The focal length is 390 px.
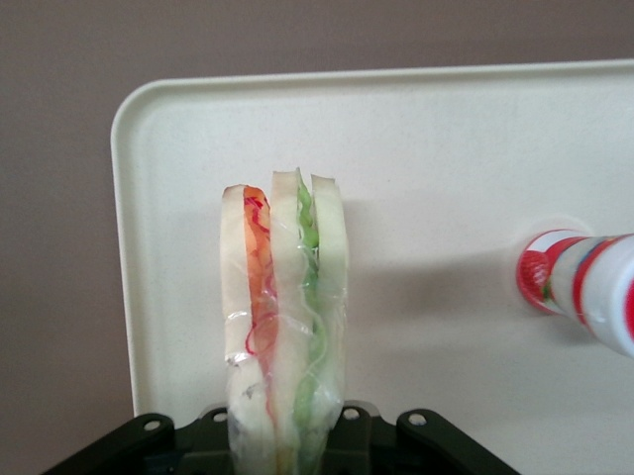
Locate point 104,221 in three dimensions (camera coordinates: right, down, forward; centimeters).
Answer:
(-13.1, -1.3, 23.3)

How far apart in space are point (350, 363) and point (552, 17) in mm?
234

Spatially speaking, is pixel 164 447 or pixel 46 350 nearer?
pixel 164 447

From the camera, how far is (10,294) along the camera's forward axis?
0.777 feet

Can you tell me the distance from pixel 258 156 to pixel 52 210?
5.12 inches

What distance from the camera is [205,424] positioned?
0.111m

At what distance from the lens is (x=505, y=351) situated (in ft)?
0.770

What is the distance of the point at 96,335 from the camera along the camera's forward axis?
238mm

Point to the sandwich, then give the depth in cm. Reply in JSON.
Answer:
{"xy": [285, 328], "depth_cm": 11.5}

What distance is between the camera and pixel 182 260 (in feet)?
0.753

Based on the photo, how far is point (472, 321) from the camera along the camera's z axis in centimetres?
23.3

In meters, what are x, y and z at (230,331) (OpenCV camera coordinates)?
(-0.028, 0.027, 0.118)

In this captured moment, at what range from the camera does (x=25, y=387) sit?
0.793 feet

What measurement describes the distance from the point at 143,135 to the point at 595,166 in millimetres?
267

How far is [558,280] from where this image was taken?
18.9cm

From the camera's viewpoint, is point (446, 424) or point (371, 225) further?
point (371, 225)

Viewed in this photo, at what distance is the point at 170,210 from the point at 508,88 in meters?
0.210

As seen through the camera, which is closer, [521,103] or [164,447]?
[164,447]
